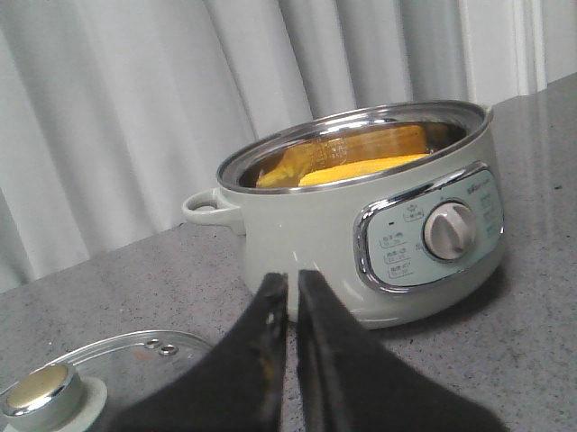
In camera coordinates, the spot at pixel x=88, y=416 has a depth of 0.302 m.
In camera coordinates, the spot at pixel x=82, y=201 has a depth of 0.646 m.
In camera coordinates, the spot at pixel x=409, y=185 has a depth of 0.297 m.
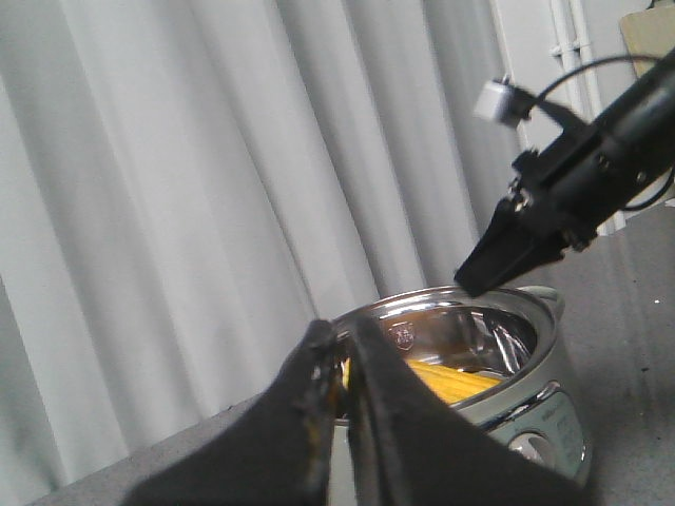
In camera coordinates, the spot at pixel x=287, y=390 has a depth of 0.079 m.
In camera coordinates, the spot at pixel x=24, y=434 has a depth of 0.640 m.
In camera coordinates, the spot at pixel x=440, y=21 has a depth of 0.880 m.
